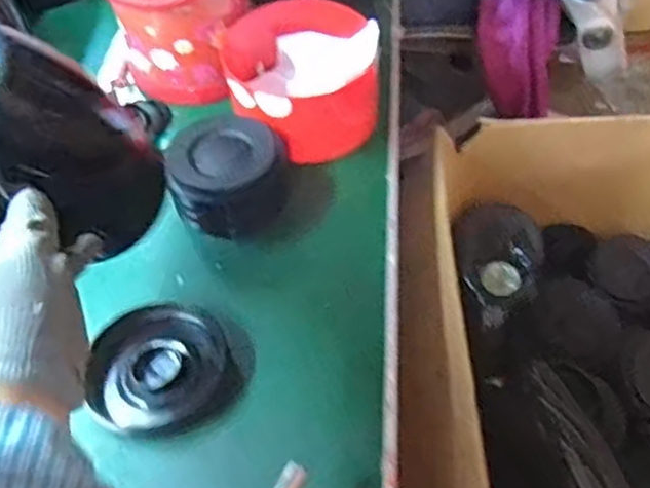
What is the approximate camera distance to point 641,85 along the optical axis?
1824 mm

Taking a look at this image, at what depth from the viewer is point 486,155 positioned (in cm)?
87.7

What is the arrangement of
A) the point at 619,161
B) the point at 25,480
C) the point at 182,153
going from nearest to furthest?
the point at 25,480, the point at 182,153, the point at 619,161

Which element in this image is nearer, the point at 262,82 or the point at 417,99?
the point at 262,82

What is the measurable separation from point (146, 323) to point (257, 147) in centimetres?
21.5

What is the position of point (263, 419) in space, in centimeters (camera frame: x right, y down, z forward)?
(-5.1, 15.7, 60.8)

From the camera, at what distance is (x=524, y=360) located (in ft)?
2.581

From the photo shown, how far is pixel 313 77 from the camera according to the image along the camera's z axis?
0.807 metres

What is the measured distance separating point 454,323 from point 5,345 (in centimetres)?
43.9

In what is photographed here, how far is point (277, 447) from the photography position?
59.1cm

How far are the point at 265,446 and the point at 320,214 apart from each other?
10.82 inches

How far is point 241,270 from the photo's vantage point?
0.723 m

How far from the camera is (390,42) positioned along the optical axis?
922 mm

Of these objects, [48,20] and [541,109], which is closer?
[48,20]

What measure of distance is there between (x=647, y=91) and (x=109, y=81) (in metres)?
1.562

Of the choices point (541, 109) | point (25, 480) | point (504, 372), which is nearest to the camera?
point (25, 480)

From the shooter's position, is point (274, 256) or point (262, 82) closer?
point (274, 256)

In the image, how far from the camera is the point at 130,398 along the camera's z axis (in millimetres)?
619

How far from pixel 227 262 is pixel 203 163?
10.5cm

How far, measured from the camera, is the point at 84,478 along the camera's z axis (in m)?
0.318

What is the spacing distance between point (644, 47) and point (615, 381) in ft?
4.879

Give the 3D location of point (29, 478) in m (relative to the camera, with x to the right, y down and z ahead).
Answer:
(-0.122, 0.099, 0.304)

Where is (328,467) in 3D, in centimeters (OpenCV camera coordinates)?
(0.6, 19.1, 57.2)
